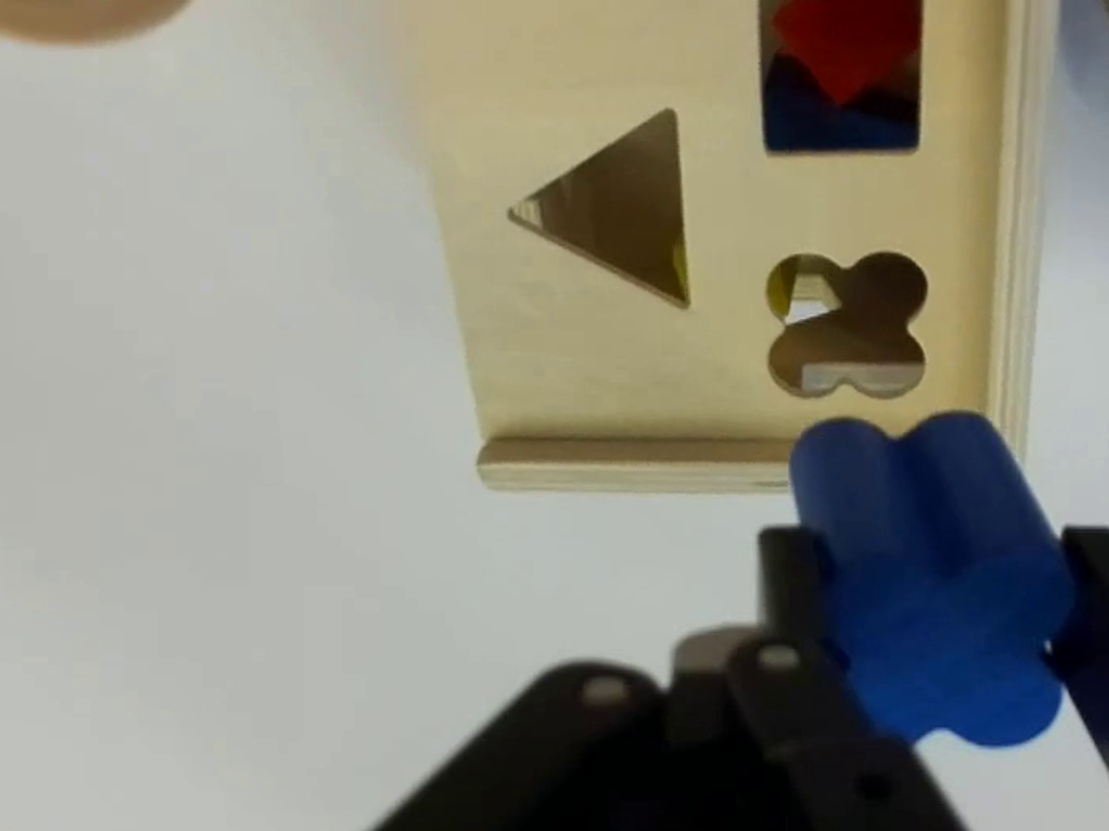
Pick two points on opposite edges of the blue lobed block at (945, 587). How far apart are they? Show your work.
True span ≈ 4.8 cm
Endpoints: (906, 435), (987, 747)
Span in pixels = √((987 − 906)² + (747 − 435)²) = 322 px
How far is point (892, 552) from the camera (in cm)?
15.3
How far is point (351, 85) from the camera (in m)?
0.388
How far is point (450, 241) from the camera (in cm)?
27.3
